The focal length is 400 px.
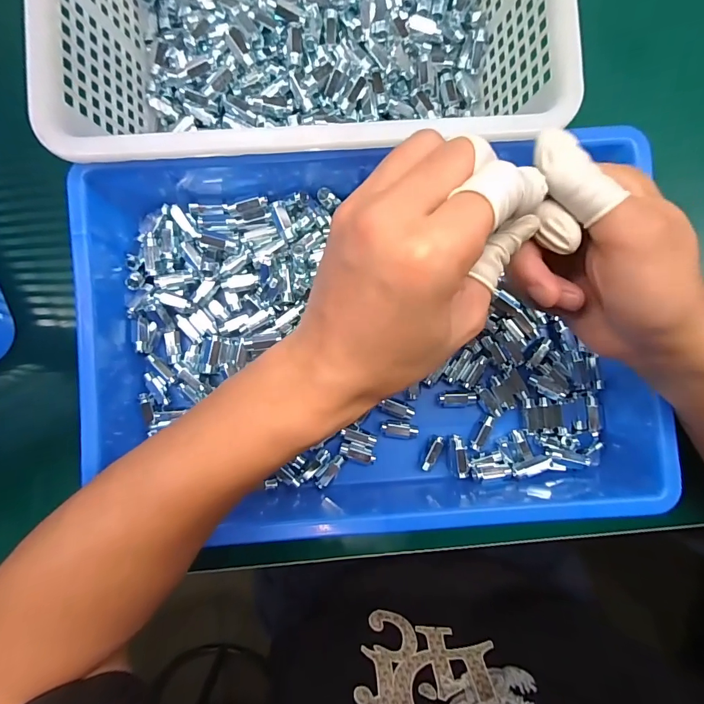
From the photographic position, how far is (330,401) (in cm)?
17.3

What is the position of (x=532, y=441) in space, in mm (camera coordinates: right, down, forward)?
(137, 68, 304)

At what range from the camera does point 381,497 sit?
30.7cm

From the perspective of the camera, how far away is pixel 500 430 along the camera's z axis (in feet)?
1.02

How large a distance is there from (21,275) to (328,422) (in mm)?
304

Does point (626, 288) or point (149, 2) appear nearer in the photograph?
point (626, 288)

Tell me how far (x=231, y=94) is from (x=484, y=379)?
27.7 cm

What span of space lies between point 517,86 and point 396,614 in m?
0.43

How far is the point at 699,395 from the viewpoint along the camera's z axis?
20.9 cm

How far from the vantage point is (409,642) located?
1.110ft

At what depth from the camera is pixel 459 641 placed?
1.122 ft

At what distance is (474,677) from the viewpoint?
309 mm

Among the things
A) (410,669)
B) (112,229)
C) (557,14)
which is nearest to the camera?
(557,14)

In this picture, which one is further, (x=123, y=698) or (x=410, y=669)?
(x=410, y=669)

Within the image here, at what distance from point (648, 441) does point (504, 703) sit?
0.20 metres

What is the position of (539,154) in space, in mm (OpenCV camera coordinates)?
(81, -85, 173)

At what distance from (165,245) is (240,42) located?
14.7 cm

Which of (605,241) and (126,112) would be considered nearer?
(605,241)

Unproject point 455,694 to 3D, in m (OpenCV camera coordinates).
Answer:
(0.078, 0.257, 0.300)

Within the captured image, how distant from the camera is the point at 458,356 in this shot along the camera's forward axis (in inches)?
11.87

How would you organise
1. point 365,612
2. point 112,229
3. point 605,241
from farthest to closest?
point 365,612
point 112,229
point 605,241

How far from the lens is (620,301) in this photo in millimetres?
176

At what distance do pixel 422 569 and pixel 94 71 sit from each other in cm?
50.3
